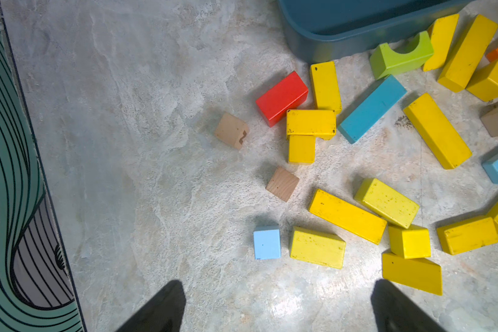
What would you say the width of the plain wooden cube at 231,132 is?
33 mm
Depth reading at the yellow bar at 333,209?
245 mm
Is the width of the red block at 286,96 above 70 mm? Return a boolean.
false
